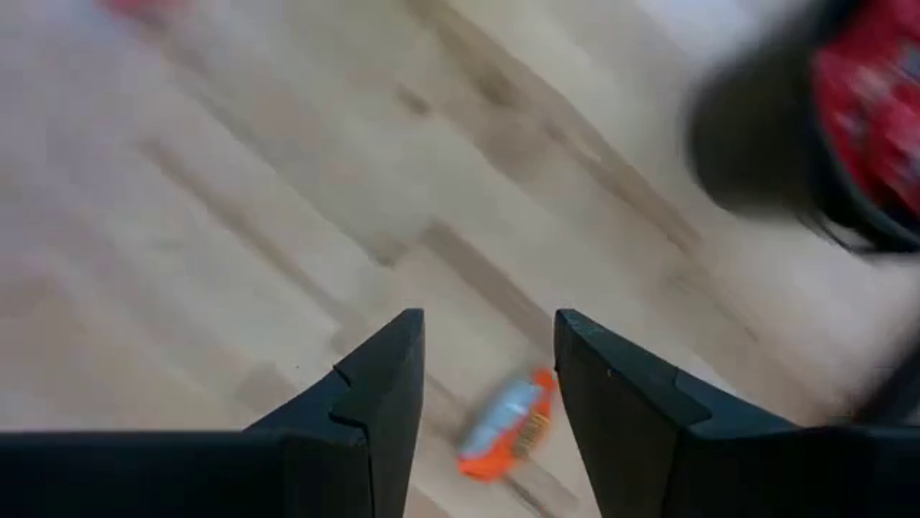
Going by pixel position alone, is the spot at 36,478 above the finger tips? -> No.
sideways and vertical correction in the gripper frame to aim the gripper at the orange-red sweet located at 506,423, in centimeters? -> Right 1.7 cm; down 12.7 cm.
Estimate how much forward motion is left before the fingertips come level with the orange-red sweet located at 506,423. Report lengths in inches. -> 4.8 in.
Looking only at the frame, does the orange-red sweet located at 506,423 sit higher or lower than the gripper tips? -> Lower.
